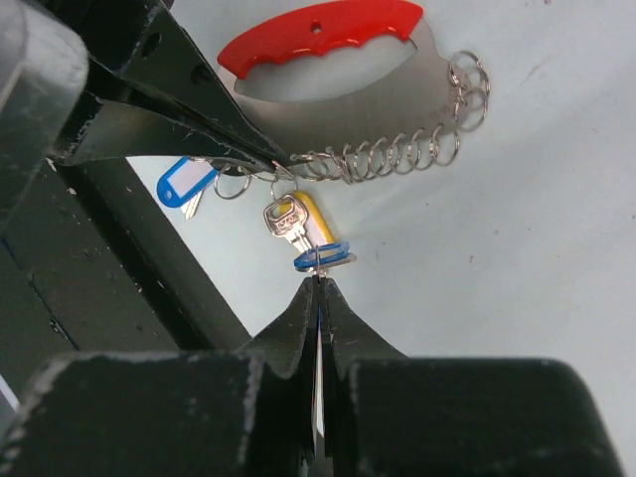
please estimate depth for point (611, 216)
It's about 0.21 meters away.

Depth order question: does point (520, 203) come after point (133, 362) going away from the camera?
yes

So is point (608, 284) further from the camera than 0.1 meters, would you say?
yes

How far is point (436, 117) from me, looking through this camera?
It's about 0.22 meters away.

